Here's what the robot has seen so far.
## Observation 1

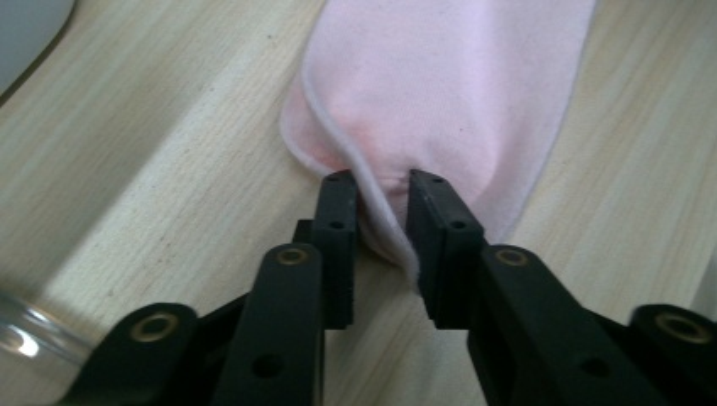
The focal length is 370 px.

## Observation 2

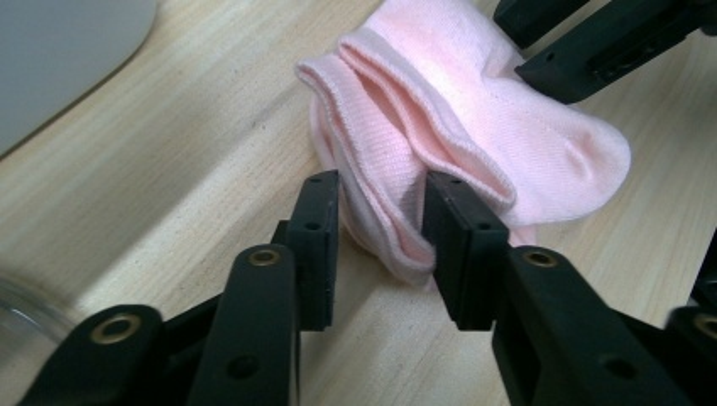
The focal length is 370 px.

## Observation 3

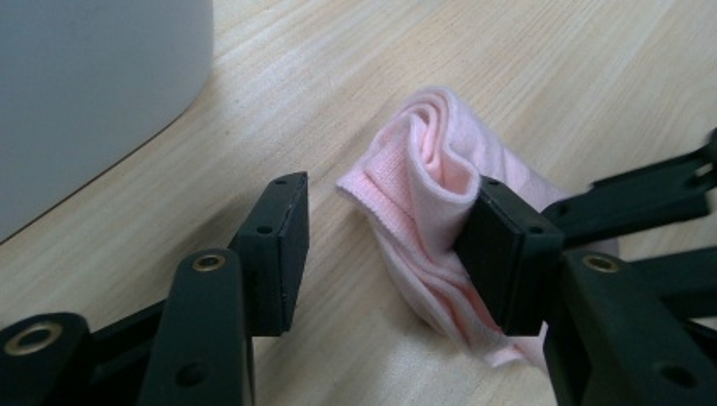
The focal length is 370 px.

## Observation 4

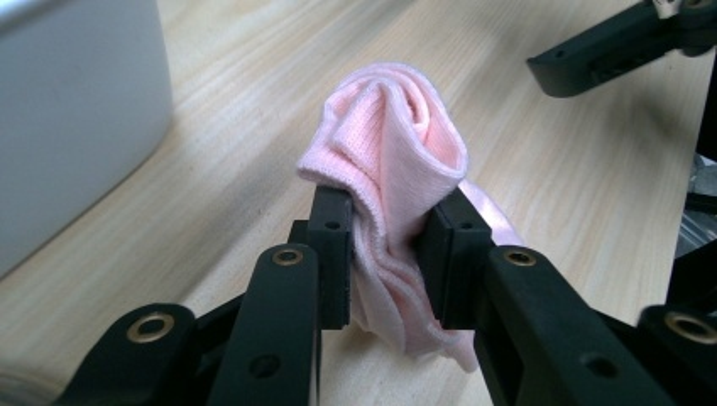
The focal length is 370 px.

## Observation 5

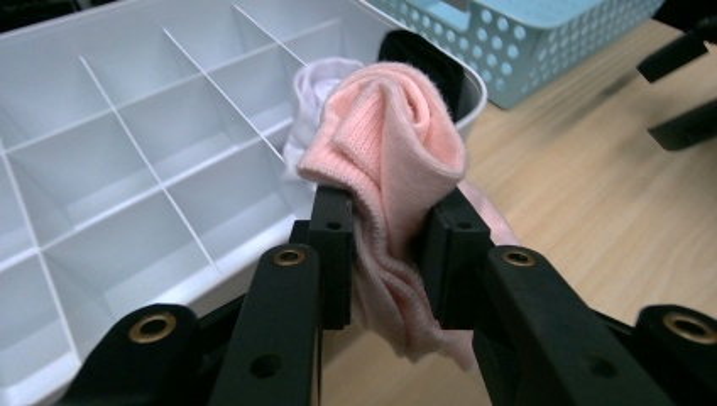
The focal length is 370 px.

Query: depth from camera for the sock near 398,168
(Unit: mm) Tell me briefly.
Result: Close to 88mm.
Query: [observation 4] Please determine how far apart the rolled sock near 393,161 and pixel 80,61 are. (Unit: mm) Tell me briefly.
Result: Approximately 73mm.
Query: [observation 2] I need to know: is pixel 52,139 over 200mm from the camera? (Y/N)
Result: N
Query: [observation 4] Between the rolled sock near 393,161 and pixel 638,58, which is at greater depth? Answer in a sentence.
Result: Pixel 638,58 is farther.
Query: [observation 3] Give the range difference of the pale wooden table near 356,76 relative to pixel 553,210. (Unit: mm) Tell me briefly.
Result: Roughly 31mm farther from the camera.
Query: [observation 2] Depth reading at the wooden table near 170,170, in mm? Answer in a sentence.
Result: The wooden table near 170,170 sits about 114mm away.
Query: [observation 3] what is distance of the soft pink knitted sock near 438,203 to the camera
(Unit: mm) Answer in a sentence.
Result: It's roughly 87mm from the lens.
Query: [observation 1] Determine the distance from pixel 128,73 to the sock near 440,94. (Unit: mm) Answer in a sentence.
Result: The distance is about 95mm.
